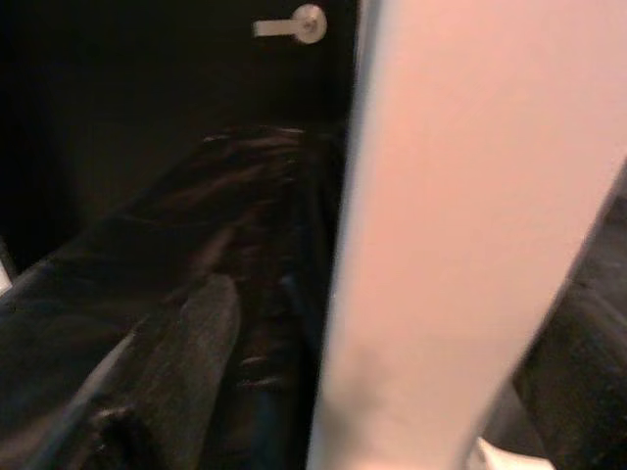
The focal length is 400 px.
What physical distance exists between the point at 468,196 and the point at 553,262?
0.02m

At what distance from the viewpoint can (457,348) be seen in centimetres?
7.8

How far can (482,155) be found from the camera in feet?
0.20

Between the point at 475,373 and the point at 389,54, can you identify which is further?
the point at 475,373

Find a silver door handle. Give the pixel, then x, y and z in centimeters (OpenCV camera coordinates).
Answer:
(295,24), at (-3.9, -33.4, 63.4)

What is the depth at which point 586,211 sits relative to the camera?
0.202 feet

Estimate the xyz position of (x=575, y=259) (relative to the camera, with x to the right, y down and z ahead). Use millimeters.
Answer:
(42, 4, 66)

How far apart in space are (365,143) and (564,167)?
0.099 feet

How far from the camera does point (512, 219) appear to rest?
64mm

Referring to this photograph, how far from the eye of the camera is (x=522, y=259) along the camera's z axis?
6.7 centimetres

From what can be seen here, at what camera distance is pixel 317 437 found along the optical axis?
109 mm

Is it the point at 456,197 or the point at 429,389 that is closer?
the point at 456,197

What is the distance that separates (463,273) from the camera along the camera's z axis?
0.07 metres

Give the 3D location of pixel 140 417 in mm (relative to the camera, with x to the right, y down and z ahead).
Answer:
(-27, 28, 61)

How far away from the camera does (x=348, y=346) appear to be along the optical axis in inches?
3.36

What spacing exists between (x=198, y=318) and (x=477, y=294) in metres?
0.05
